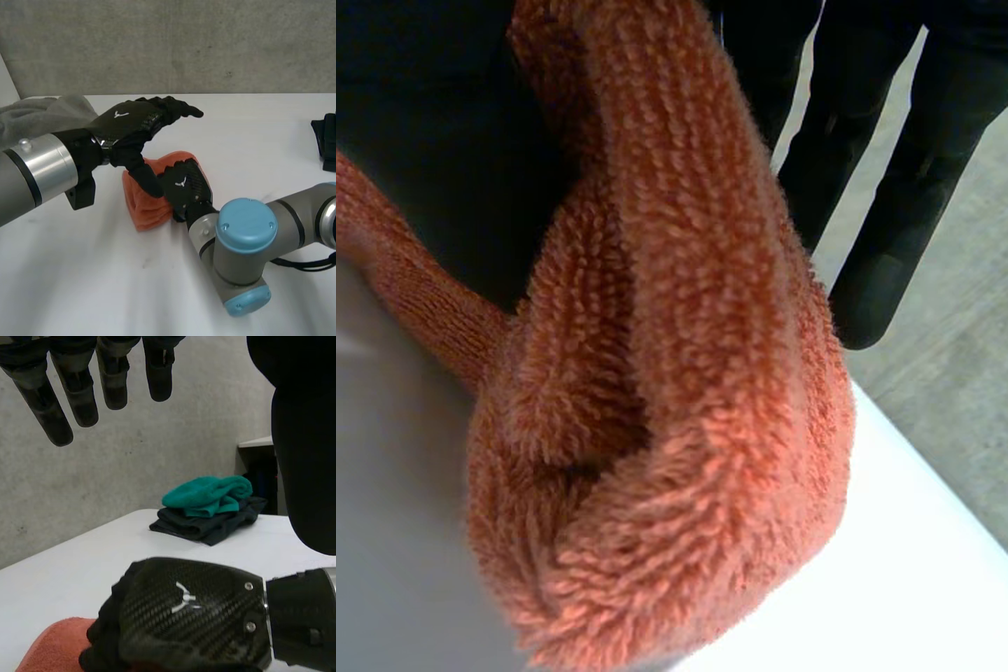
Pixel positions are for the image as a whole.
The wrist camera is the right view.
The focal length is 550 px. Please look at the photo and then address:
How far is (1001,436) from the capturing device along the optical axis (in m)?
0.539

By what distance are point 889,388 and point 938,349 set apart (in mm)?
66

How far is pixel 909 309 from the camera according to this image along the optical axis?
0.601 meters

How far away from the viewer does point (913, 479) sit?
0.447m

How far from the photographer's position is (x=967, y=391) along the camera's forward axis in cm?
56.0

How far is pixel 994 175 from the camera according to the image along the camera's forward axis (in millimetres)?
569

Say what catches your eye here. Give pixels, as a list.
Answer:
- towel (690, 422)

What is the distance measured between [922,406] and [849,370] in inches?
3.41

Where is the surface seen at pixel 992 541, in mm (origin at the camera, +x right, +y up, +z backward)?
(309, -197, -520)

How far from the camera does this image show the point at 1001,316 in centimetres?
55.1

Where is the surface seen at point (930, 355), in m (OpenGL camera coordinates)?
(0.277, -0.022, -0.583)

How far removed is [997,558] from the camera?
464mm

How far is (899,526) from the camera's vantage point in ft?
1.036
